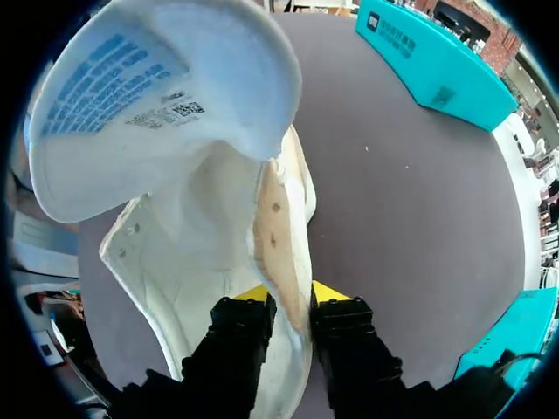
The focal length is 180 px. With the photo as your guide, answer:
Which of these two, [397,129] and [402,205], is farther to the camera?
[397,129]

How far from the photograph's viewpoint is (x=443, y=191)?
17.6 centimetres

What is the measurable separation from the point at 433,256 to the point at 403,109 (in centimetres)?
21.3

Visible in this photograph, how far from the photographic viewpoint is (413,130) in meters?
0.198

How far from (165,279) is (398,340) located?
0.251m

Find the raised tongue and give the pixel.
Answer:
(158, 87)

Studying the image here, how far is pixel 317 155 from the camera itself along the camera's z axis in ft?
0.606

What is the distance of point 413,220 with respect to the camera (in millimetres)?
167

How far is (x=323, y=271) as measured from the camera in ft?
0.516

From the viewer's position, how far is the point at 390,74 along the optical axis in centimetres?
23.4

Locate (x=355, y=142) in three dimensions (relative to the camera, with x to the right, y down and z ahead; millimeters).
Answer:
(71, -82, 190)

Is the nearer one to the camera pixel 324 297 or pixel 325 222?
pixel 324 297

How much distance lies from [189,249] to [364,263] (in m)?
0.163

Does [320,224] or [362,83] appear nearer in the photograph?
[320,224]

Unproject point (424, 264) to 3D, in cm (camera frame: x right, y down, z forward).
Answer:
(14.2, 5.3, 15.6)

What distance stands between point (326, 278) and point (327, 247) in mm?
29

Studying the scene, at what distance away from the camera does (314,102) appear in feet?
0.673

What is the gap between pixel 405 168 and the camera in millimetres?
182
